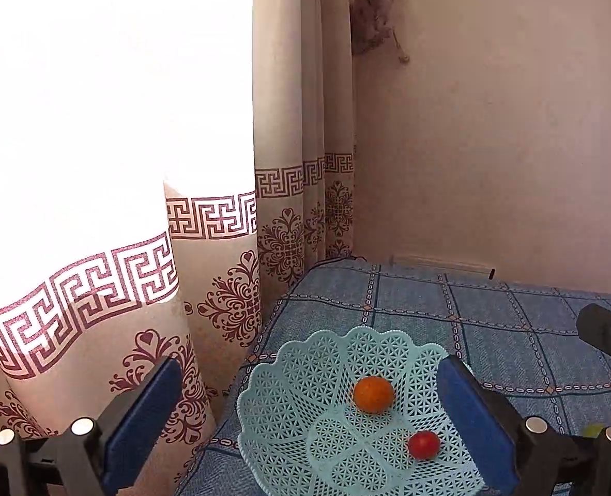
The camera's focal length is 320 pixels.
(1) Which one is closer to the lens, the surface at (444, 89) or the surface at (222, 348), in this image?
Solution: The surface at (222, 348)
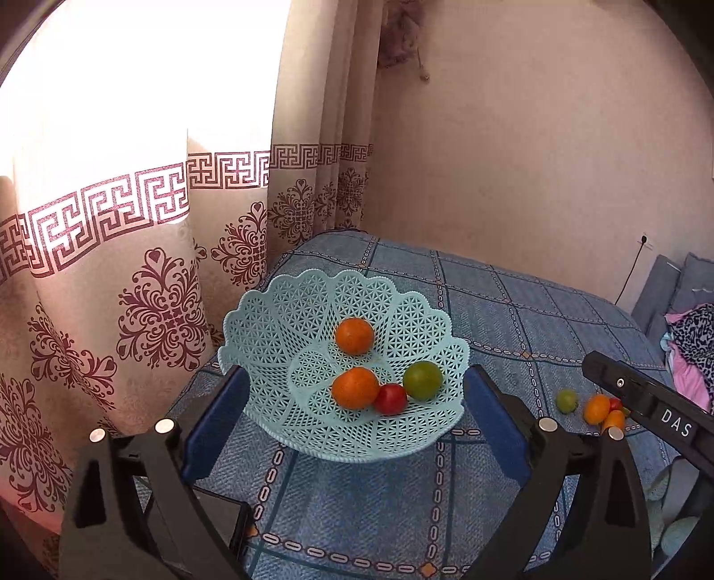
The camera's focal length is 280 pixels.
(2) Which one is closer to the lens, the surface at (491, 495) or the surface at (501, 452), in this image?
Solution: The surface at (501, 452)
